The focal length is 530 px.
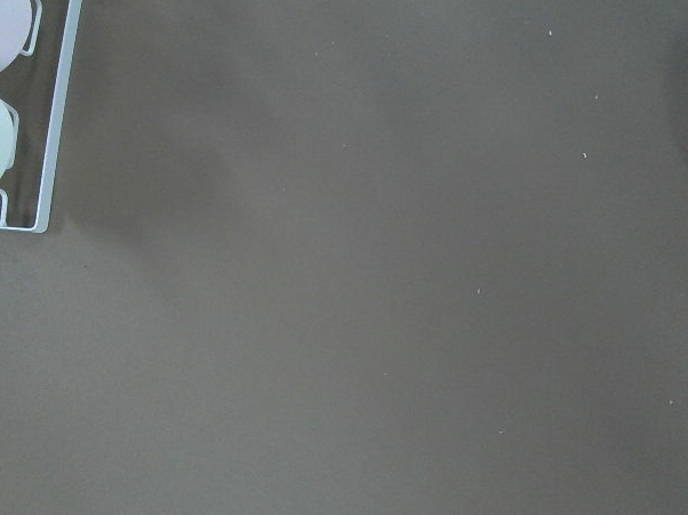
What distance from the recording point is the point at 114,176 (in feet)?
1.265

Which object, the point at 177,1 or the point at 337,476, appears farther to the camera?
the point at 177,1

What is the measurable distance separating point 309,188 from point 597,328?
230 millimetres

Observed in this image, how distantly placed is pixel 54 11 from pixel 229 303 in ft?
0.837

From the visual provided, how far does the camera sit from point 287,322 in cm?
37.8

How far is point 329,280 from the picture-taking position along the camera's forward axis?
0.381m

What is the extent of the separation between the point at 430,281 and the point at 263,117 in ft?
0.563

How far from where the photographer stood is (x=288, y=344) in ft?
1.235

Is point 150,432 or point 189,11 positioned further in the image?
point 189,11

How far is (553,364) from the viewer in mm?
378

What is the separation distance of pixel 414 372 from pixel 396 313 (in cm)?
4.4

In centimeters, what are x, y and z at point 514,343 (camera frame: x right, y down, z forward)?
(12.2, 6.1, 37.9)

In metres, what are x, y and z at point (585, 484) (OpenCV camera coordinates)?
(0.169, 0.159, 0.371)

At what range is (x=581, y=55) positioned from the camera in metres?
0.400

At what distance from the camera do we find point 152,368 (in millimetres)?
373

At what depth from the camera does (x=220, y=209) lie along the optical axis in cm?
38.5

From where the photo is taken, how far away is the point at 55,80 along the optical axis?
0.389 m

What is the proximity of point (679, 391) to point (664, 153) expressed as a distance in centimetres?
17.3

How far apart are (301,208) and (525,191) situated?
16.4 centimetres

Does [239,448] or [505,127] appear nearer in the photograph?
[239,448]

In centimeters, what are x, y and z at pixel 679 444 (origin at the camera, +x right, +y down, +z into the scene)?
(23.7, 13.2, 37.5)
